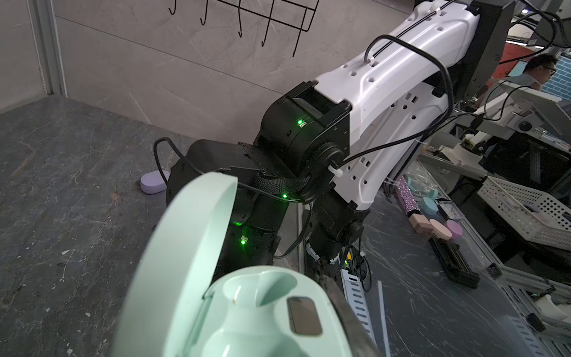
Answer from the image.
Input: Given point (259, 38) and point (530, 280), return the one farther from the camera.
Output: point (530, 280)
Input: Along the viewing direction, how far away is point (283, 149)? Roughly is fine.
Output: roughly 22 cm
Input: In this image, which is closer: point (463, 333) or point (541, 109)?
Output: point (463, 333)
Input: camera to point (306, 196) distance pls
Roughly is fine.
Output: roughly 23 cm
Input: What's the depth of point (112, 145) in this frame? Roughly is fine.
Output: roughly 53 cm
Input: Estimate, in the real 3D scene, the distance from point (306, 196) to point (283, 149). Roughly is fine.
Output: roughly 5 cm
Input: Estimate how far point (541, 109) lies from point (463, 333) in the physical scene. Roughly is fine.
Output: roughly 54 cm
